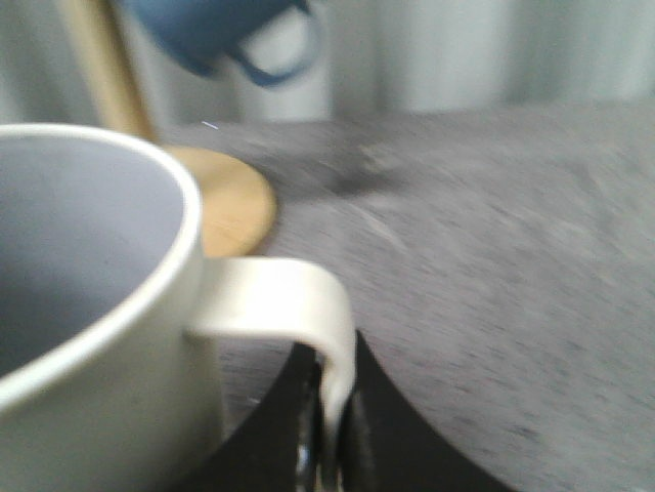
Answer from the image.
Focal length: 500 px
How much distance separates the camera from the spot at pixel (637,125)? Reply in plain English. I'd estimate 37.1 cm.
The spot at pixel (78,255) to the spot at pixel (544,168), how far? Reply in plain English. approx 29.4 cm
Depth comparison between the spot at pixel (78,255) and the spot at pixel (544,168): which is farther? Reply in plain English. The spot at pixel (544,168) is deeper.
please estimate depth for the spot at pixel (243,458)
Reply in plain English. I'd say 6.8 cm.
How far back from the lens is the spot at pixel (255,372)? Reply in plain English. It's about 20.5 cm away.
Find how much deeper the spot at pixel (628,53) is than the spot at pixel (334,194) in this image. Reply in plain English. 8.9 cm farther.
So how far is the spot at pixel (628,53) from the spot at pixel (243,458)? Reply in plain English. About 44.7 cm, straight-line.
